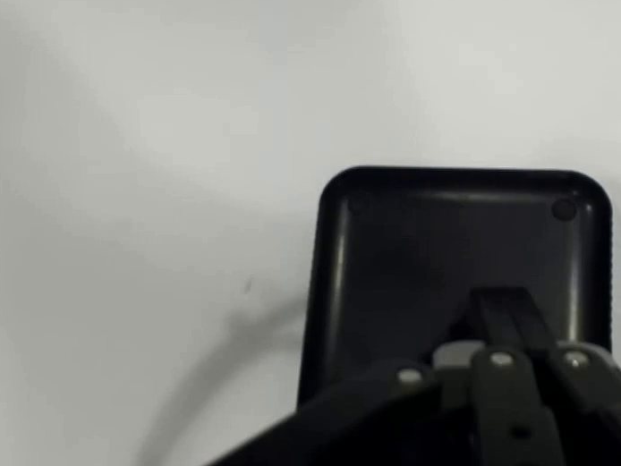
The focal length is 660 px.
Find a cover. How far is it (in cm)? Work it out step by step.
Location: (419, 249)
Edges: (309, 288), (611, 291)
Size in pixels = sqrt((611 - 309)^2 + (291 - 288)^2) = 302 px
True size ≈ 8.4 cm
Distance from the camera = focal length * true size / size in pixels = 660 * 8.4 / 302 = 18.4 cm
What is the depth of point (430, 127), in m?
0.205
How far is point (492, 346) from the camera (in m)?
0.134
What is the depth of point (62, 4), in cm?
23.8
